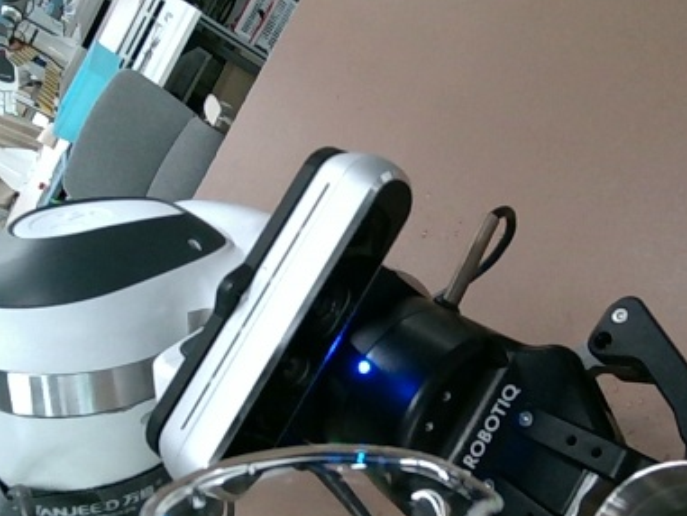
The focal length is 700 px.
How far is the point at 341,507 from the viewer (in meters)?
0.13

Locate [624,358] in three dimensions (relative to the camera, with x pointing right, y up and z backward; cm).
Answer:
(7.2, -2.6, -17.2)

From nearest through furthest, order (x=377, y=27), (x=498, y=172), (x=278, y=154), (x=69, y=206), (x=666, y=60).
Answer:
1. (x=69, y=206)
2. (x=666, y=60)
3. (x=498, y=172)
4. (x=377, y=27)
5. (x=278, y=154)

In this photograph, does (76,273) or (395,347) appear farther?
(76,273)

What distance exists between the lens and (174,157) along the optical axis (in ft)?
7.17

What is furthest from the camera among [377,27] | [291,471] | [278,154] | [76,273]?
[278,154]

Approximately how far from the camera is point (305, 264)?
0.20 meters

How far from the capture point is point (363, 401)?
0.22 meters

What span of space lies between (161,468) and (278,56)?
106.0cm

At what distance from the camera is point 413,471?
5.13 inches

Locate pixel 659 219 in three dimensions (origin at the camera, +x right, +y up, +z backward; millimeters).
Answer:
(204, 25, -440)

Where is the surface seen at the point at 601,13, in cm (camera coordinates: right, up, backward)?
(21.1, 20.0, -57.2)

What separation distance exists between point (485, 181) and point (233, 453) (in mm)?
452

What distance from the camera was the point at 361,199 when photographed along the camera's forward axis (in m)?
0.19

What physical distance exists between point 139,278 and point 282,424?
0.09 metres

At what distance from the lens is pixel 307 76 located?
1086mm

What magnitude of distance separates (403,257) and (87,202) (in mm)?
402

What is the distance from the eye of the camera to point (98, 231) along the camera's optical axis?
27.1 cm

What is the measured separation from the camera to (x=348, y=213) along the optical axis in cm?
19.0

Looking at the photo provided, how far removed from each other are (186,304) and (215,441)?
0.08m

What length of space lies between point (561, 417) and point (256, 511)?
0.09 metres

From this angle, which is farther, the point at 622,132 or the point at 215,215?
the point at 622,132

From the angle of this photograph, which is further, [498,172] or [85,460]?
[498,172]
